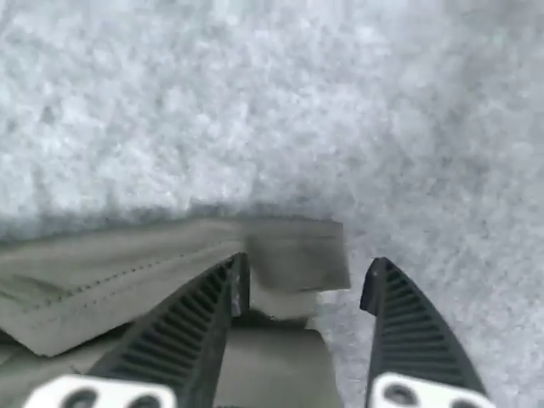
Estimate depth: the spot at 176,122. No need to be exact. About 13 centimeters.
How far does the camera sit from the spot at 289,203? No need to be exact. About 14 centimeters.
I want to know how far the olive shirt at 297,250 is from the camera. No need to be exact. About 14 centimeters.
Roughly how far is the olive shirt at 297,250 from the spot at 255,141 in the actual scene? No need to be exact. About 4 centimeters.
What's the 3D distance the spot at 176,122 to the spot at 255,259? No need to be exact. About 6 centimeters.
